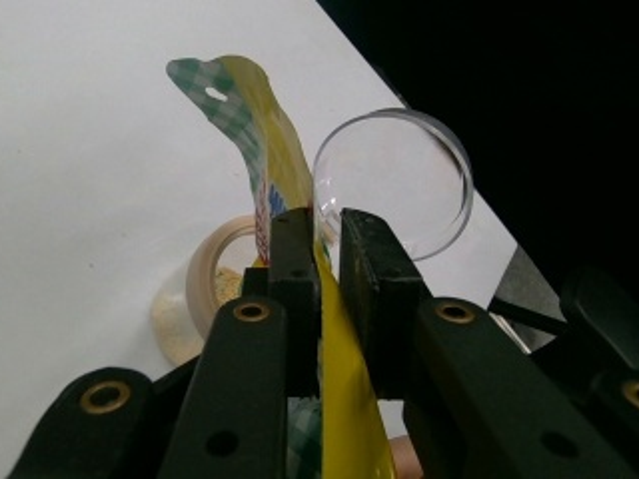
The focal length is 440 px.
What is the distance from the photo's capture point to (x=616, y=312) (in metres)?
0.462

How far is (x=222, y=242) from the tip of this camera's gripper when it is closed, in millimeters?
115

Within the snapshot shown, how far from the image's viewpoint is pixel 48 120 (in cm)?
27.7

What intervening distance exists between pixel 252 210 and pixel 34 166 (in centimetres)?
15.4

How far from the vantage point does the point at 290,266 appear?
0.086 m

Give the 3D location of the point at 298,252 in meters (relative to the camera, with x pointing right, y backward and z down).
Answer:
(-0.005, -0.092, 0.003)

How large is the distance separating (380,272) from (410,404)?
25 mm

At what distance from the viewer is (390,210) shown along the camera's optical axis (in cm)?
22.8

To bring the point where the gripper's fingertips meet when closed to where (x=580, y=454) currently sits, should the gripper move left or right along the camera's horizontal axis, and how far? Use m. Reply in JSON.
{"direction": "right", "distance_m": 0.029}

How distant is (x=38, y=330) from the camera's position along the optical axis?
0.235 metres

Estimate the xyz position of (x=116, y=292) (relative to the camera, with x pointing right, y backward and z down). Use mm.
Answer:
(-129, -265, 34)

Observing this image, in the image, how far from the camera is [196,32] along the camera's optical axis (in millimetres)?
374

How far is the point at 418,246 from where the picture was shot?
22.4 cm

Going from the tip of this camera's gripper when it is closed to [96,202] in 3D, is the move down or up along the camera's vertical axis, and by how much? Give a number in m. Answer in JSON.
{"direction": "up", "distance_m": 0.027}

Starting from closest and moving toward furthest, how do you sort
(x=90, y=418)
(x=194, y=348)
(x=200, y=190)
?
(x=90, y=418) → (x=194, y=348) → (x=200, y=190)

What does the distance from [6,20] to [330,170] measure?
261 mm

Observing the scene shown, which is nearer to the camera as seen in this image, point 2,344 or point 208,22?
point 2,344

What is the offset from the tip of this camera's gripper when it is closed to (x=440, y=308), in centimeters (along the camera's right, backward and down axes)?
(2.1, 3.6, 1.0)

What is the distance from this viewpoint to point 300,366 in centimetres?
8.4

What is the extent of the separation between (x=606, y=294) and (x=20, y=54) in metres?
0.560

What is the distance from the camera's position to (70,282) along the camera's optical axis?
252 mm

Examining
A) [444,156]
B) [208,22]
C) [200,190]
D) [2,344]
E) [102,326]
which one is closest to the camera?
[444,156]

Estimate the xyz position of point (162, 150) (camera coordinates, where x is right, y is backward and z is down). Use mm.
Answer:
(-118, -317, -67)

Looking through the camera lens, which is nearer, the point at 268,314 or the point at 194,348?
the point at 268,314

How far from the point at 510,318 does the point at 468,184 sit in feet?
4.476

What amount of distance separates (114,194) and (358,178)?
0.559ft

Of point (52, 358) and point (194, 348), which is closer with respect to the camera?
point (52, 358)
